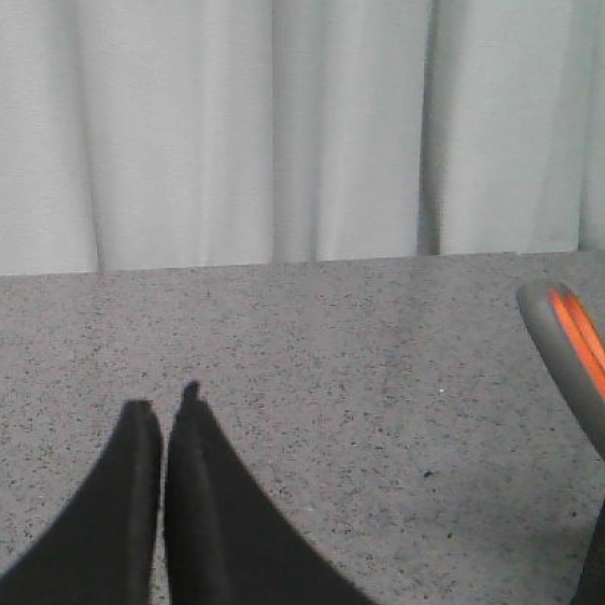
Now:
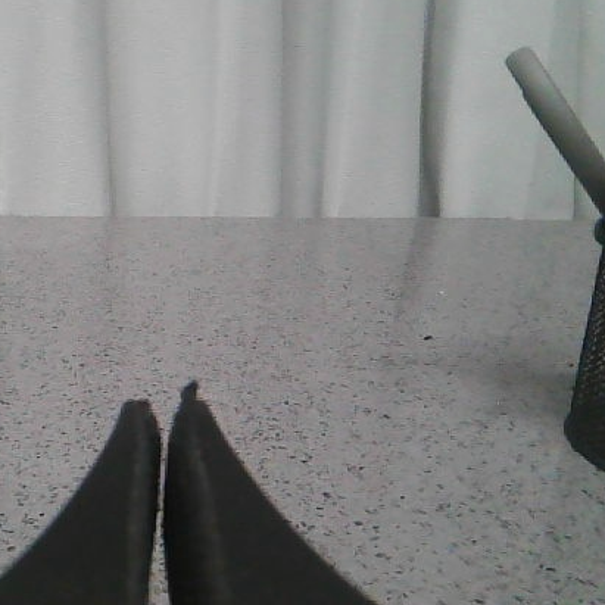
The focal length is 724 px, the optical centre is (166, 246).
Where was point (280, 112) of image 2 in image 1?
[272, 156]
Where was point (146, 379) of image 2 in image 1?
hidden
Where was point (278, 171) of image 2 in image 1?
[272, 214]
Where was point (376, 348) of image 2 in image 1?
[378, 490]
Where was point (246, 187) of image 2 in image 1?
[238, 233]
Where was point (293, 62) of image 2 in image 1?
[285, 100]
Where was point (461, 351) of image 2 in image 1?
[466, 489]
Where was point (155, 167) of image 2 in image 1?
[142, 213]
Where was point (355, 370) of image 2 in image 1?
[357, 531]
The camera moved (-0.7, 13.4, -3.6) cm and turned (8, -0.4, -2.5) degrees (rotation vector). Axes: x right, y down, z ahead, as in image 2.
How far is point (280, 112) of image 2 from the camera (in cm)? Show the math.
In image 1: (272, 156)
Lens distortion: small
Without the rotation = (272, 156) rotated by (-8, 0.4, 2.5) degrees = (278, 262)
Shift in y = 262 - 112 = 150 px
Pixels from centre = 262 - 246 = 16 px
Depth = (focal length * move down - pixels from centre * move ahead) / shift = (724 * 13.4 - 16 * (-3.6)) / 150 = (9701.6 - (-57.6)) / 150 = 9759.2 / 150 = 65.1 cm
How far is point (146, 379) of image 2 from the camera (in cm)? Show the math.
In image 1: hidden, so can't triangulate
Depth ~ 36.8 cm
